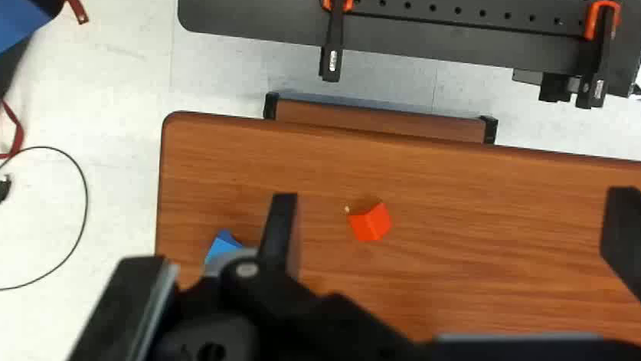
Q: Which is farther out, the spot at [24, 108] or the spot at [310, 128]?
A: spot at [24, 108]
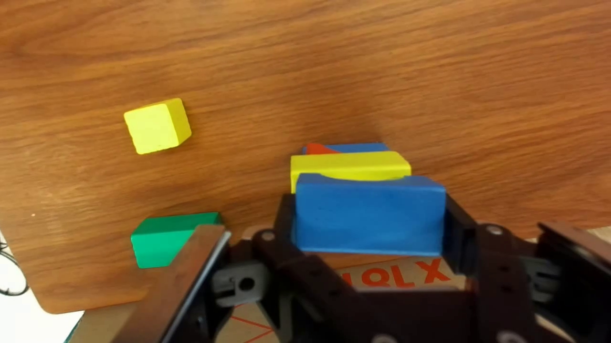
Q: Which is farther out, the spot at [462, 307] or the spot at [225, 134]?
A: spot at [225, 134]
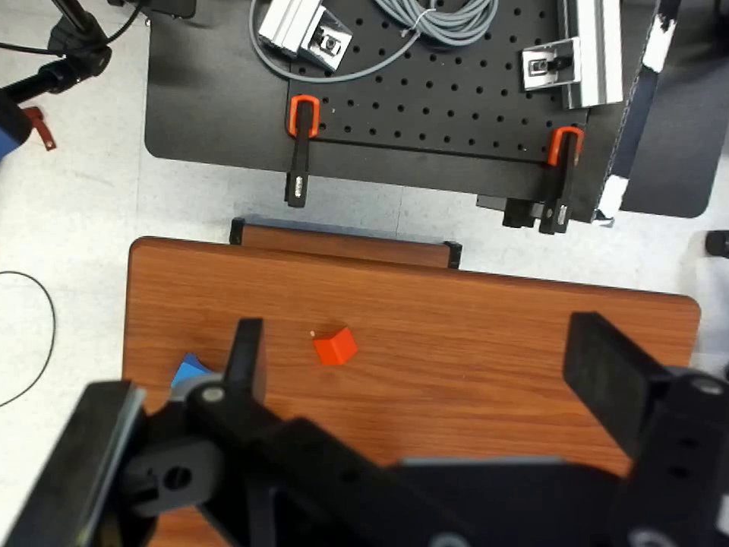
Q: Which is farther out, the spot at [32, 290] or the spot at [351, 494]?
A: spot at [32, 290]
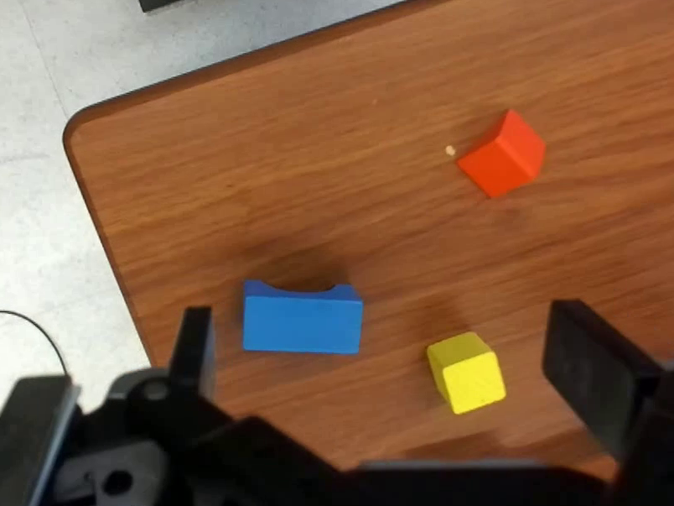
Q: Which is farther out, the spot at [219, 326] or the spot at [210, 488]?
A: spot at [219, 326]
